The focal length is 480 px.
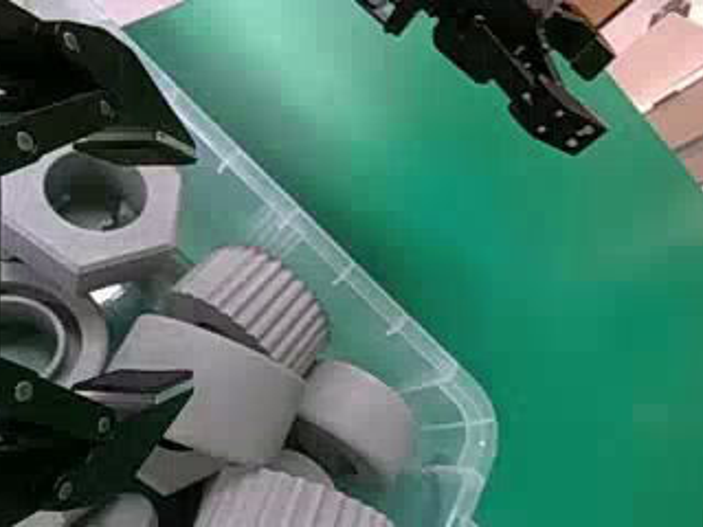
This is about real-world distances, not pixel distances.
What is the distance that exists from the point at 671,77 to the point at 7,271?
2.486m

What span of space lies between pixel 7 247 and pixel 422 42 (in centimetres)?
53.9

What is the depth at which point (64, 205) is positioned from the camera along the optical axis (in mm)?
315

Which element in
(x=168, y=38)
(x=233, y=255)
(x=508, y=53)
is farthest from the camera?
(x=168, y=38)

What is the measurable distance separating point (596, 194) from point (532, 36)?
52.6 centimetres

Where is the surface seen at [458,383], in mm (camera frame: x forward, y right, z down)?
(305, 70, 79)

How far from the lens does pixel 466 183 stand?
578mm

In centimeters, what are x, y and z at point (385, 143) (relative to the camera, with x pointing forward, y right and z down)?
(53.9, 4.0, -13.6)

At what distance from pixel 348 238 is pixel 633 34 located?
8.384 feet

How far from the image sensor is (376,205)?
50.4 centimetres

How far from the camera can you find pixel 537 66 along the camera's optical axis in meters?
0.261

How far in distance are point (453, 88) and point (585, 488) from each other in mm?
520

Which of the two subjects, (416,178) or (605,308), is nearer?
(416,178)

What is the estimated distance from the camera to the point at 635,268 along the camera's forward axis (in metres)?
0.694

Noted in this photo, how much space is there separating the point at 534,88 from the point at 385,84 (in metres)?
0.344

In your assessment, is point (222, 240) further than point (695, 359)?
No

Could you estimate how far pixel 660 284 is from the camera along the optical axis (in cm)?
71.2

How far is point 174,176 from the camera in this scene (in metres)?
0.300

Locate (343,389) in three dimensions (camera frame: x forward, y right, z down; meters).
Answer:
(0.314, -0.004, 0.083)

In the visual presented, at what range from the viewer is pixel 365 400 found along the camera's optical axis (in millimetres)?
311

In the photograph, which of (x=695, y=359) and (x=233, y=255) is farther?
(x=695, y=359)

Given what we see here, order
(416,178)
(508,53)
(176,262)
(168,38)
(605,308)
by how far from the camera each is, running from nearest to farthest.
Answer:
(508,53), (176,262), (168,38), (416,178), (605,308)

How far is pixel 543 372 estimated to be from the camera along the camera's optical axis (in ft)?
1.744
